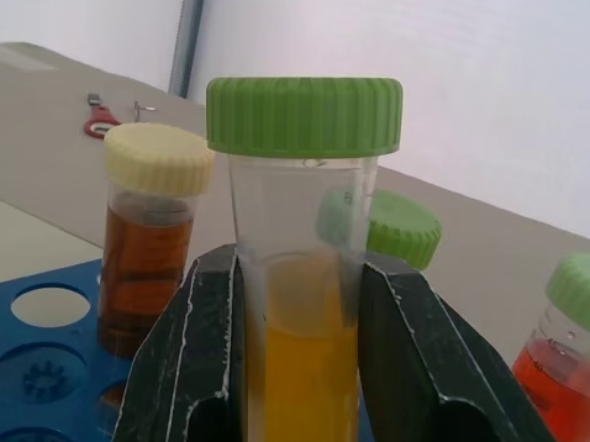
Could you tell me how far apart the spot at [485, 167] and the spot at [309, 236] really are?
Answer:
34 inches or so.
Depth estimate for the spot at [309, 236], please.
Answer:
The depth is 3 inches.
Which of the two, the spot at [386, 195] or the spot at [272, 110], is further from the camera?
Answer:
The spot at [386, 195] is farther.
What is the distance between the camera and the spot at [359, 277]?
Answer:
3 inches from the camera.
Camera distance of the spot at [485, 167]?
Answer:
Roughly 35 inches.
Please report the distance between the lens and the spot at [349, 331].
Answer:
It's about 3 inches away.
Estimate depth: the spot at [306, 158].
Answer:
Its depth is about 3 inches.
